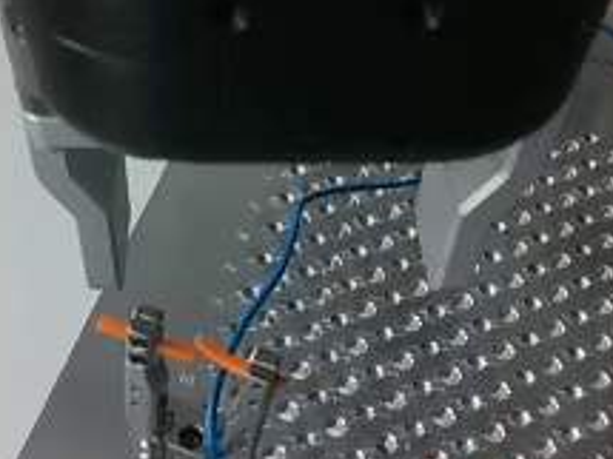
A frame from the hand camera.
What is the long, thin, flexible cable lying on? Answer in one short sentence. The cable is lying on a metal surface covered in rows of holes.
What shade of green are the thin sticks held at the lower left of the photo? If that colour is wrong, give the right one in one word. Orange
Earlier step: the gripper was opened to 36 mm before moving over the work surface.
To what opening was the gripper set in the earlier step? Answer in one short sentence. The gripper was opened to 36 mm.
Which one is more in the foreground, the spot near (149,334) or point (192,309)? In the comparison between the spot near (149,334) and point (192,309), the closer to the camera is the spot near (149,334).
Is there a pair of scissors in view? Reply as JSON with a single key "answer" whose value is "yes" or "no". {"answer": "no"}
